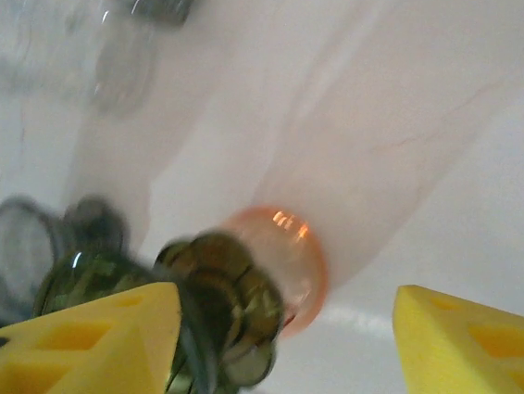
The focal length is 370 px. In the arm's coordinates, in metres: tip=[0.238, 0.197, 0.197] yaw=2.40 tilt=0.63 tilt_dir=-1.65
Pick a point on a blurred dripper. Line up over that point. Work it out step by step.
Blurred dripper: pixel (218, 306)
Spot straight below the gripper: (390, 221)
Offset right in the image ≈ -0.054 m
Offset up in the image ≈ -0.025 m
Image right, in the arm's axes = (cos(yaw), sin(yaw)) = (cos(2.40), sin(2.40)) = (-0.737, 0.675)
Image up, in the arm's axes = (-sin(yaw), cos(yaw)) = (-0.675, -0.737)
Move = offset right × image right + offset up × image up = -0.054 × (-0.737, 0.675) + (-0.025) × (-0.675, -0.737) = (0.057, -0.018) m
Goal = tip + move = (0.238, 0.197) + (0.057, -0.018) = (0.295, 0.179) m
Distance to move = √(0.057² + (-0.018)²) = 0.060 m
Already lined up (within 0.02 m)? 0.060 ≥ 0.02, so no
